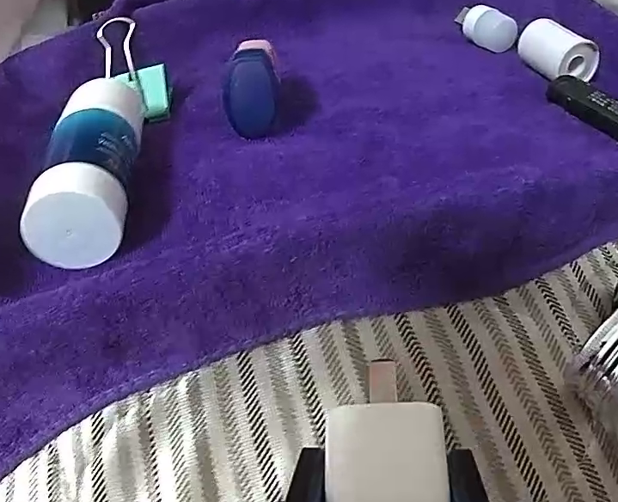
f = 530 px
Prompt: i need the depth for point (270, 4)
In inches, please. A rough figure will do. Reply in plain English.
Response: Roughly 11 inches from the viewpoint.

Prompt: Which sits further from the lens, point (520, 193) or point (70, 268)? Reply in plain English.
Response: Point (70, 268), by depth.

Prompt: How far into the scene is point (573, 280), counting from the camera? In inches, please. A rough figure will do. Reply in plain English.
Response: Around 6 inches.

Prompt: Say the depth of point (462, 145). In inches, please. A rough figure will do. Reply in plain English.
Response: About 8 inches.

Prompt: How far is point (270, 4) located from point (462, 145)? In inches, please. A rough figure will do. Reply in plain English.
Response: roughly 6 inches

Prompt: Say the depth of point (324, 456). In inches, please. A rough figure will do. Reply in plain English.
Response: It's roughly 4 inches from the lens.

Prompt: How far off is point (394, 139) from point (70, 268)? In inches, please. A rough figure will do. Reply in plain English.
Response: My estimate is 5 inches.

